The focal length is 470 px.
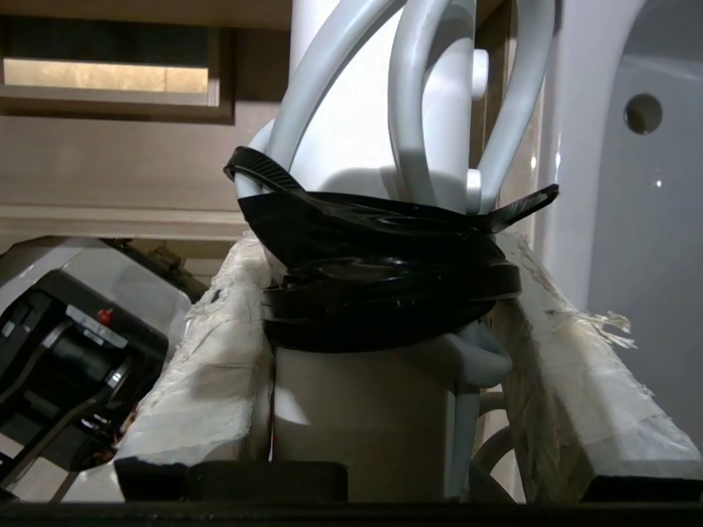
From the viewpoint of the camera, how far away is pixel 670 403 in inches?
37.93

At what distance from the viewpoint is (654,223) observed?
952mm

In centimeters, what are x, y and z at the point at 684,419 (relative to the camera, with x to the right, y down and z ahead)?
(67.5, 31.8, 95.0)

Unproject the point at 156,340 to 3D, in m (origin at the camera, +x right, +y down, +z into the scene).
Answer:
(-0.374, 0.148, 0.882)

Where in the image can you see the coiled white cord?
(414,110)

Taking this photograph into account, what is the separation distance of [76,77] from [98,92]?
0.188 m

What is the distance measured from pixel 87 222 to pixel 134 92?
229 millimetres

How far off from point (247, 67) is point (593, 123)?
589 millimetres

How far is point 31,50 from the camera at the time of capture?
0.824 metres

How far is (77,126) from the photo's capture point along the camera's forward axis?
0.825 m

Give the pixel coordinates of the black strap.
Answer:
(378, 241)

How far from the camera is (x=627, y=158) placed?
93.5 centimetres

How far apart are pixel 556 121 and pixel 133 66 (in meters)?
0.738

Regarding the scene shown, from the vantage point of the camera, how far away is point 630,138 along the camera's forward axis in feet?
3.052

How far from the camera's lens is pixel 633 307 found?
37.87 inches

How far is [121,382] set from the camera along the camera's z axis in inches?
36.23
